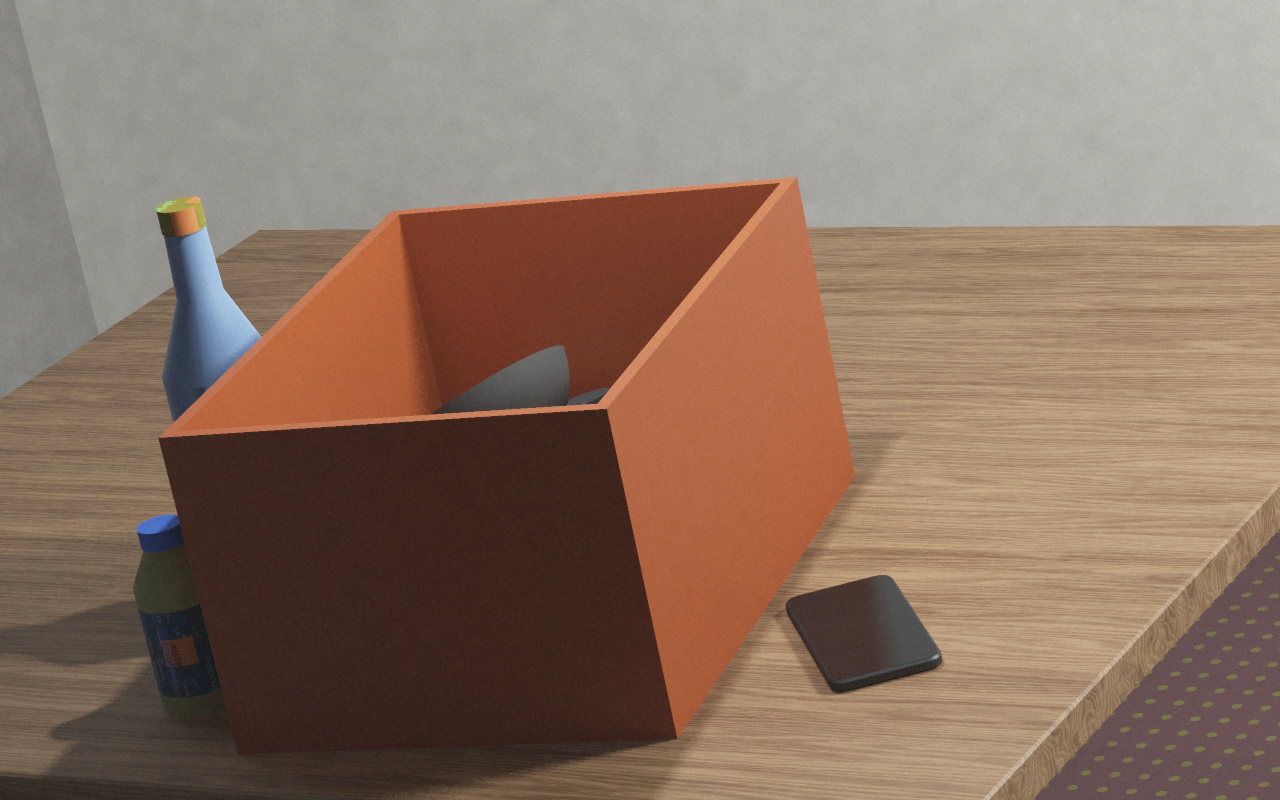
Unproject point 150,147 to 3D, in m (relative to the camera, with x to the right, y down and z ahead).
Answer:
(-0.604, -0.312, 5.545)

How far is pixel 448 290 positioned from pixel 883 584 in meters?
0.425

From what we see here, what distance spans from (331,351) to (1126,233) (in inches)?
29.17

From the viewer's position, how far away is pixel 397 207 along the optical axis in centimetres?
548.5

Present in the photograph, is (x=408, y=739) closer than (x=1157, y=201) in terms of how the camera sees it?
Yes

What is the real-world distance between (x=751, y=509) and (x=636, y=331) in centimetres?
24.2

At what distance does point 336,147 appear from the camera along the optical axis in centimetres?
547.6

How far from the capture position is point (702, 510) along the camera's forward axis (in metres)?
2.816

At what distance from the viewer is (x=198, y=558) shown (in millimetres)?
2811

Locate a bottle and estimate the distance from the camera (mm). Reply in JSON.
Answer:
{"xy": [175, 622], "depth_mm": 2906}

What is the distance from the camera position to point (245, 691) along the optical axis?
9.316 ft

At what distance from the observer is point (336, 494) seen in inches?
108.68

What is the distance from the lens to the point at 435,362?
10.361ft

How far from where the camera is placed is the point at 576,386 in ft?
10.268

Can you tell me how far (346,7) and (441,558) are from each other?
271.5 cm

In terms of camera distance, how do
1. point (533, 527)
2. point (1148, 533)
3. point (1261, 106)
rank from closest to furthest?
point (533, 527)
point (1148, 533)
point (1261, 106)

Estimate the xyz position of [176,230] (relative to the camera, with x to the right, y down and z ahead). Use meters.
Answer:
(-0.304, -0.111, 2.952)

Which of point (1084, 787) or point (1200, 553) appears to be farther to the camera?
point (1084, 787)
